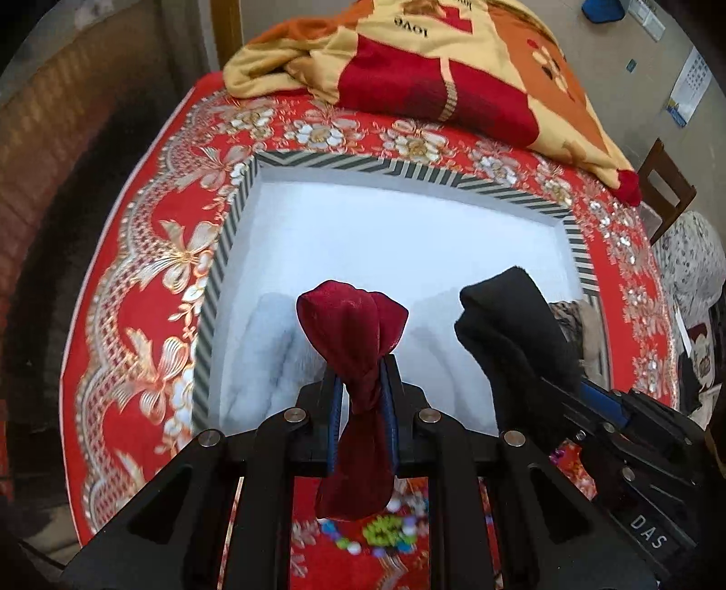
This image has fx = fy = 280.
Question: Estimate how far from the lens the folded blanket at (431, 68) is. In meters, please.
Answer: ~0.272m

Question: What's the distance from my viewpoint to the red floral bedspread at (135, 272) (meters)?
Answer: ~0.188m

Question: Under 0.06m from the camera, the dark red satin pouch at (351, 317)? (yes/no)
Answer: No

